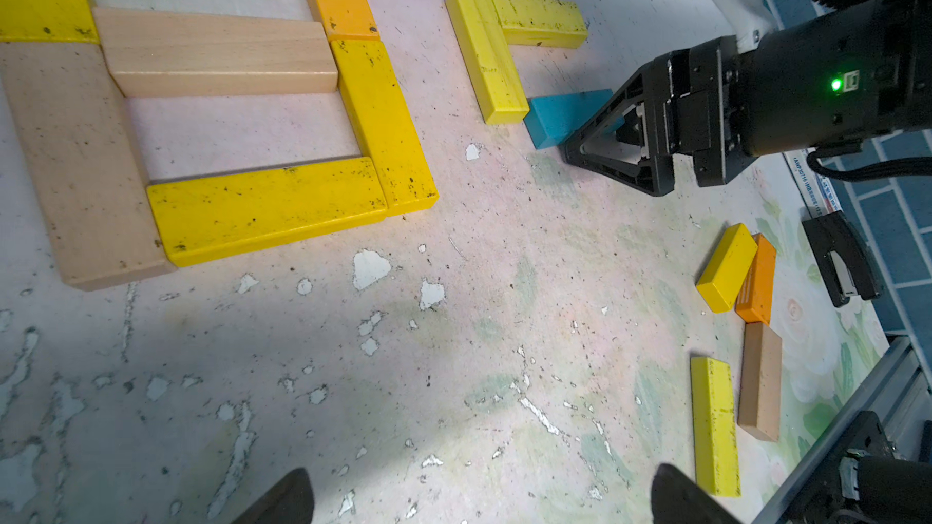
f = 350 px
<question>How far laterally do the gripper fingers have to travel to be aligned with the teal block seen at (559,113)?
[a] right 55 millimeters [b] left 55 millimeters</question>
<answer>a</answer>
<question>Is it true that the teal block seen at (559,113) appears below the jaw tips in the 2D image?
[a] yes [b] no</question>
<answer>b</answer>
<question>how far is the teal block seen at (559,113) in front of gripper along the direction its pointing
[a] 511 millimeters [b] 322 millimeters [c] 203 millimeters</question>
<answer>c</answer>
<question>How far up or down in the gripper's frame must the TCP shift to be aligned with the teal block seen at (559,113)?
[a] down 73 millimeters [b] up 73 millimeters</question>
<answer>b</answer>
